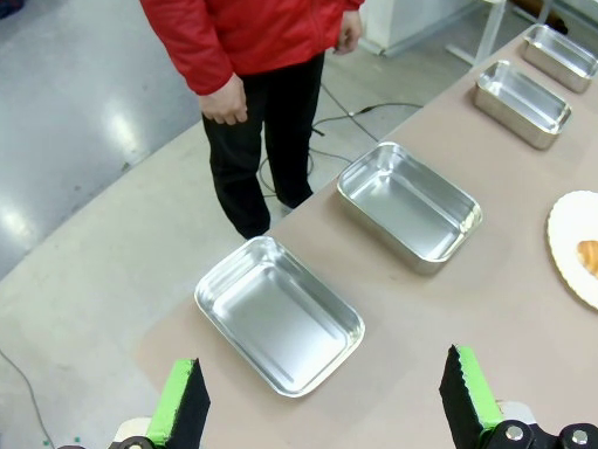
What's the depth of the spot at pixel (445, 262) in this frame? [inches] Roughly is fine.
About 21 in from the camera.

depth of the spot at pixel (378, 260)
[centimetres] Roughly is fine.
Depth: 57 cm.

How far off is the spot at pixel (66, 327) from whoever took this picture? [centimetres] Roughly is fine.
Roughly 142 cm from the viewpoint.

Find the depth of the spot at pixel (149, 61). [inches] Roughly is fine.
Around 89 in.

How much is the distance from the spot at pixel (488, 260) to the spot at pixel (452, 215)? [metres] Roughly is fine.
Estimated: 0.08 m.

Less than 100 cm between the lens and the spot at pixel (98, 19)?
No.

